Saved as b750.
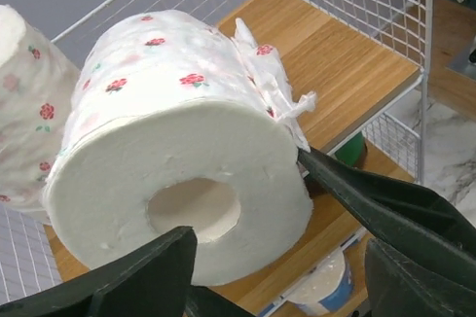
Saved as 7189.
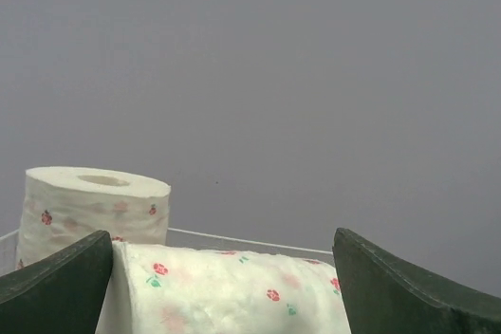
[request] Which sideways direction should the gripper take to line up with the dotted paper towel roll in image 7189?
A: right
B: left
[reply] B: left
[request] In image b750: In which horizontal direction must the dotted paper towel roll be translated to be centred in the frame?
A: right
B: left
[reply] A: right
